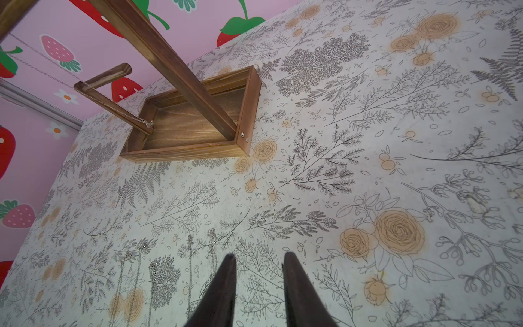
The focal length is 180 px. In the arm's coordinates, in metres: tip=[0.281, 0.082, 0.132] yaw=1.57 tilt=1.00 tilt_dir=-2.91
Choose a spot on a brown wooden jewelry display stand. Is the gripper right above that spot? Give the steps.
Brown wooden jewelry display stand: at (195, 121)
Where the gripper would land: (296, 266)
Gap right in the image ≈ -0.174 m
Gap up in the image ≈ 0.228 m
Image right, in the arm's axes = (cos(yaw), sin(yaw)) = (cos(1.57), sin(1.57)) = (0.001, 1.000)
Image up, in the arm's axes = (-sin(yaw), cos(yaw)) = (-1.000, 0.001)
Move = gap right × image right + gap up × image up = -0.174 × (0.001, 1.000) + 0.228 × (-1.000, 0.001) = (-0.228, -0.174) m
Target = tip + move = (0.281, 0.082) + (-0.228, -0.174) = (0.053, -0.092) m
Distance to move = √((-0.228)² + (-0.174)²) = 0.287 m
Lined up (within 0.02 m)? 0.287 ≥ 0.02, so no
